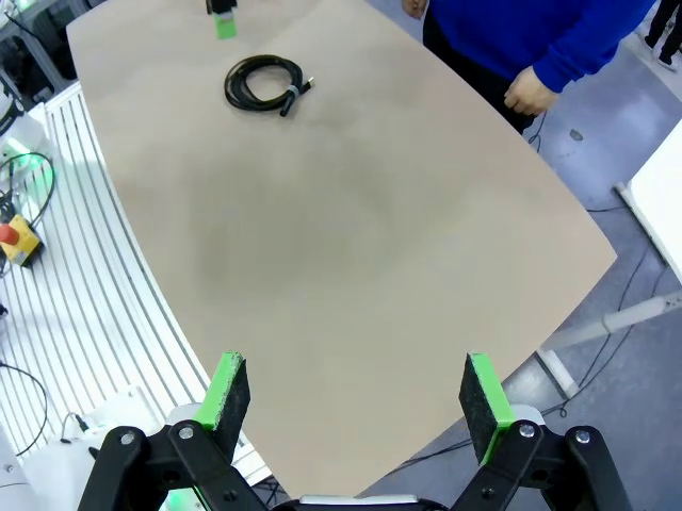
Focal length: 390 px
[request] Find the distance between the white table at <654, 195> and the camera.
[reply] roughly 567 millimetres
